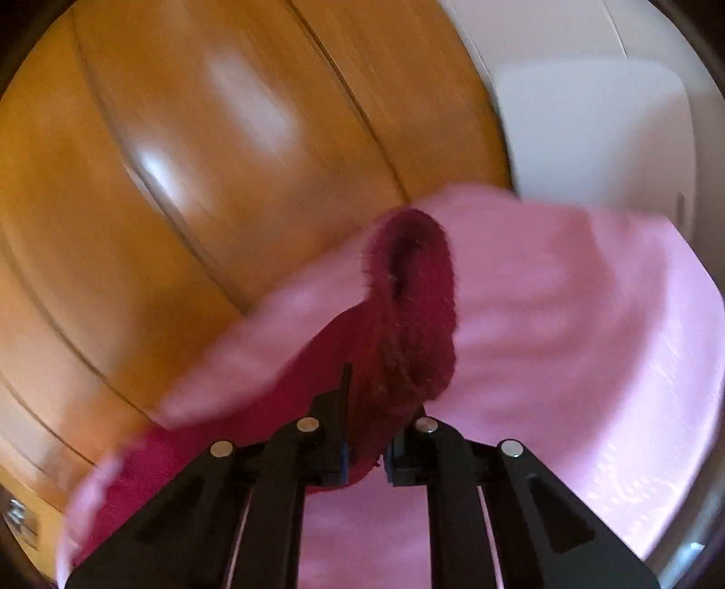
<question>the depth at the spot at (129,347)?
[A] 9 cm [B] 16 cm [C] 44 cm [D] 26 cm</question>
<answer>[C] 44 cm</answer>
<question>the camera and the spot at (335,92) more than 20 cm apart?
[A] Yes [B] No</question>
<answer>[A] Yes</answer>
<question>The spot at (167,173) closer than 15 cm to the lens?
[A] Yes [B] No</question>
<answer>[B] No</answer>
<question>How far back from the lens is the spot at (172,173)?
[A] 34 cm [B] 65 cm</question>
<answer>[A] 34 cm</answer>
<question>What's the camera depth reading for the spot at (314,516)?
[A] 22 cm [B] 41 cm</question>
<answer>[A] 22 cm</answer>
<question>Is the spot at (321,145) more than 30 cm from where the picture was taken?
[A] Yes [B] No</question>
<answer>[A] Yes</answer>
